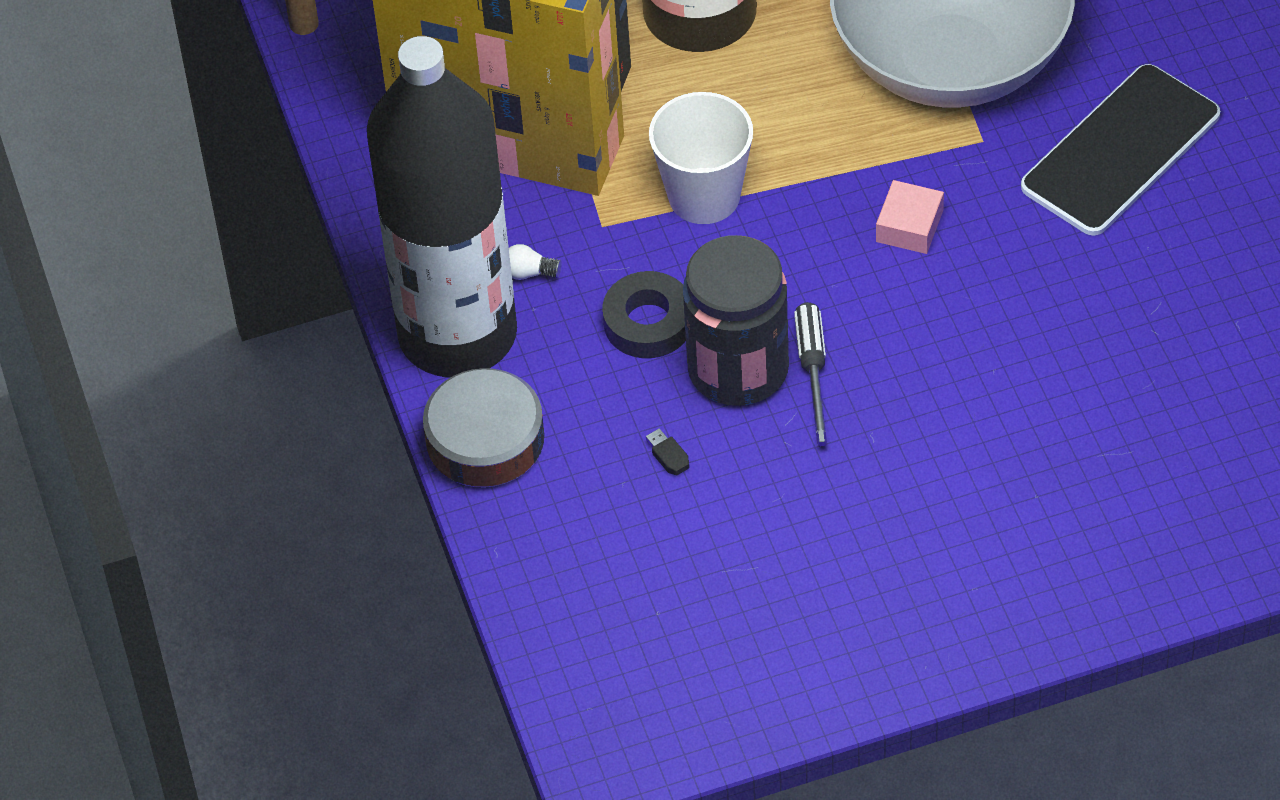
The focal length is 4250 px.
In the real scene, the bulb @ (531, 263) and the phone @ (1120, 149) are separated by 0.45 meters, point to point.
The phone @ (1120, 149) sits 3.17 meters from the camera.
The camera is separated from the spot at pixel (1062, 26) by 3.18 meters.
Seen from the camera, of the spot at pixel (409, 471) and the plug @ (668, 452) the further one is the spot at pixel (409, 471).
The depth at the bulb @ (531, 263) is 3.12 meters.
The camera sees the screwdriver @ (812, 358) at a depth of 3.06 meters.
The distance from the plug @ (668, 452) to the screwdriver @ (812, 358) is 0.13 meters.
In the comparison between the spot at pixel (1089, 640) and the spot at pixel (176, 439), the closer to the camera is the spot at pixel (1089, 640).
